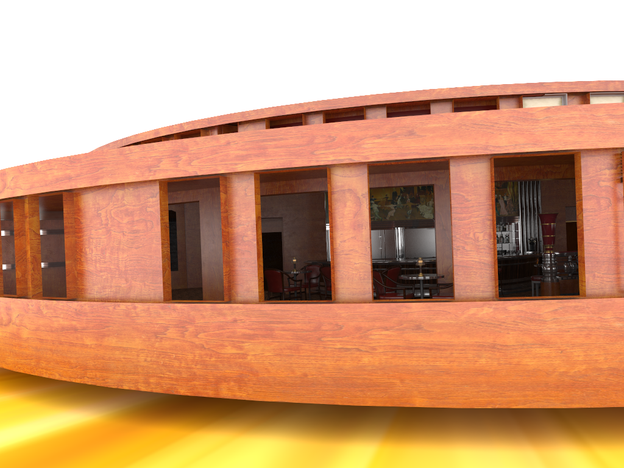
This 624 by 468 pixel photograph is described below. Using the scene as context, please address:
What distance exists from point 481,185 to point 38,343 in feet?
20.3

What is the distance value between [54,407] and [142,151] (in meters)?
3.84

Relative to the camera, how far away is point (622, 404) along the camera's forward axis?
5268 millimetres

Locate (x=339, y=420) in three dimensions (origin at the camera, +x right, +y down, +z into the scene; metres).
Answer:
(0.33, 2.15, 6.51)

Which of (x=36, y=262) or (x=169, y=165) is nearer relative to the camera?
(x=169, y=165)

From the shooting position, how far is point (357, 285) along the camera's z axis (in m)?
5.84

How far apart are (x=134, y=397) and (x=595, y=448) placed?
5932 mm

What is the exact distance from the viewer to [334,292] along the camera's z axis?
19.3ft

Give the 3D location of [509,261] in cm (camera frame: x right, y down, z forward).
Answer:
(551, 55, 1506)

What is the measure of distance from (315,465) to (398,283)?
3488 mm

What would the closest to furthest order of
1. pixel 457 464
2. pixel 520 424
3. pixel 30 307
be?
1. pixel 457 464
2. pixel 520 424
3. pixel 30 307

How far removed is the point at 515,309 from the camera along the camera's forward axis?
5.35 metres

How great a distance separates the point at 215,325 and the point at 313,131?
2416 mm

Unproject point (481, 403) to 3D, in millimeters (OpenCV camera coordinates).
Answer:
(1688, 1619, 5394)

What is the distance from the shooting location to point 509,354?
5.36 metres

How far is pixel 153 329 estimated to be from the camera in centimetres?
643

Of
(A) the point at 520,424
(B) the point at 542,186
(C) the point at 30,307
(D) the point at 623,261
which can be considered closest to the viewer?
(D) the point at 623,261

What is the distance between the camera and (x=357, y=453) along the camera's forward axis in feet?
18.0

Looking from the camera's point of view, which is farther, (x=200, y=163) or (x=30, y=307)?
(x=30, y=307)

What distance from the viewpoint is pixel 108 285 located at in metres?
7.04

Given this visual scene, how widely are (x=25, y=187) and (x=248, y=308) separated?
13.1ft

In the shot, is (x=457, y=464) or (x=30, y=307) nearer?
(x=457, y=464)

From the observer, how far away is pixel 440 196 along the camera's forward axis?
8052mm
